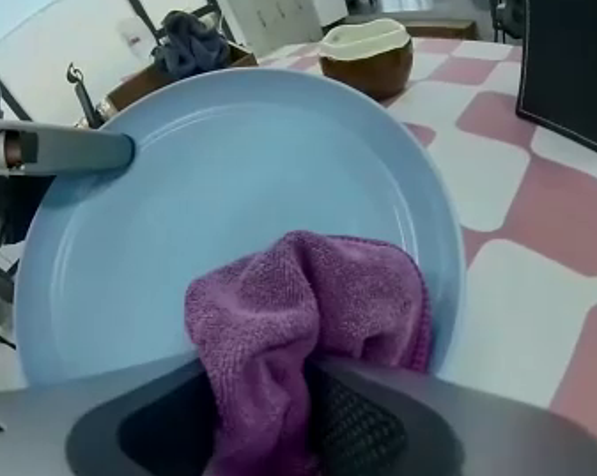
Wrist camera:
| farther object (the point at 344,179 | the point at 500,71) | the point at 500,71 |
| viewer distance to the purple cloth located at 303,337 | 9.7 centimetres |
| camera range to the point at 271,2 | 233.9 centimetres |
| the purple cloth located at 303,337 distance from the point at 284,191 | 8.9 centimetres |
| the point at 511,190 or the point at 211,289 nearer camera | the point at 211,289 |
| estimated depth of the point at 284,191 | 15.8 centimetres |
